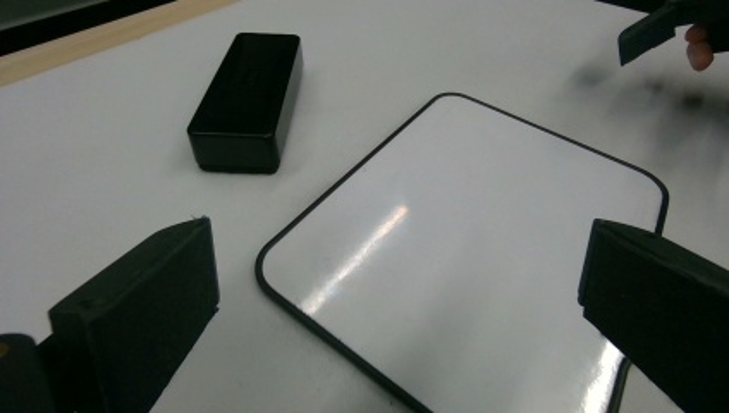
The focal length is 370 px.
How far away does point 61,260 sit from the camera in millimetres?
177

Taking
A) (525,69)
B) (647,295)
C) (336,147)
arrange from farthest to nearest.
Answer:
1. (525,69)
2. (336,147)
3. (647,295)

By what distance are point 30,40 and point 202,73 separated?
0.671 ft

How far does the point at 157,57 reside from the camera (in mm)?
306

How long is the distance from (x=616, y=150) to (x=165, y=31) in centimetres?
38.2

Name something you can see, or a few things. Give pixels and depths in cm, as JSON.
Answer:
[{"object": "box", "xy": [245, 102], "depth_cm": 22.4}, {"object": "board", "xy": [482, 233], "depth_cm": 19.5}]

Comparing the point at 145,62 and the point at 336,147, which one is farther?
the point at 145,62

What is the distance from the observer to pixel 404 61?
0.320 m

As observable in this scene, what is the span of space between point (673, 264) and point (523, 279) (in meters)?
0.117

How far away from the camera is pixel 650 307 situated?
0.069 metres

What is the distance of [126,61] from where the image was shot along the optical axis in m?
0.301

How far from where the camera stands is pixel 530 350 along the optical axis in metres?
0.156

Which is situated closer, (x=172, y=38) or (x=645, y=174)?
(x=645, y=174)

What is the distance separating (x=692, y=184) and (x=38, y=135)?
0.417m

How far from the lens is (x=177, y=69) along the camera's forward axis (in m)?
0.295

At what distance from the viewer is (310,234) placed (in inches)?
7.45

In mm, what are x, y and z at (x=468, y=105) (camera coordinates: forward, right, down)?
(274, 78, -74)

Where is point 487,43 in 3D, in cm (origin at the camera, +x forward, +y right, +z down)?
(35.0, 11.8, -15.3)
